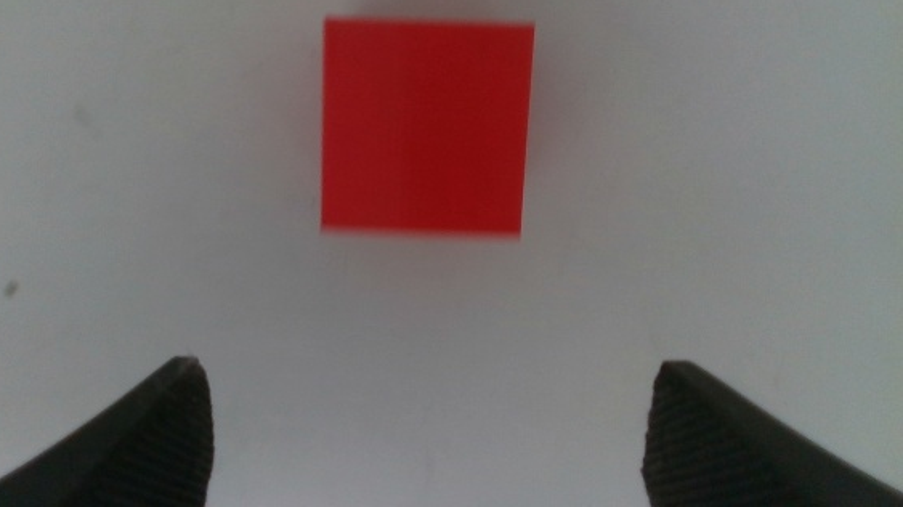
How about the red cube at pixel (429, 125), does it exceed 2 cm across? yes
